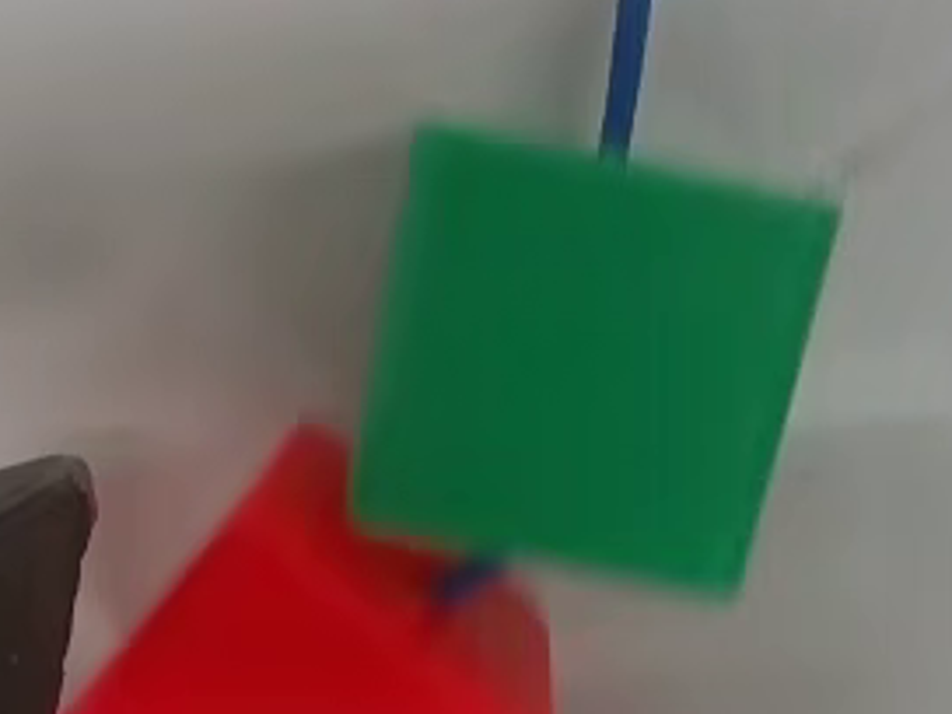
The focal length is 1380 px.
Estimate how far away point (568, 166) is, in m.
0.095
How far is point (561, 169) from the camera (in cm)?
9.5
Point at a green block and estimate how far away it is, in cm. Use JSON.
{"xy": [600, 316], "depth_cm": 9.6}
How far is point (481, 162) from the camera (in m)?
0.096
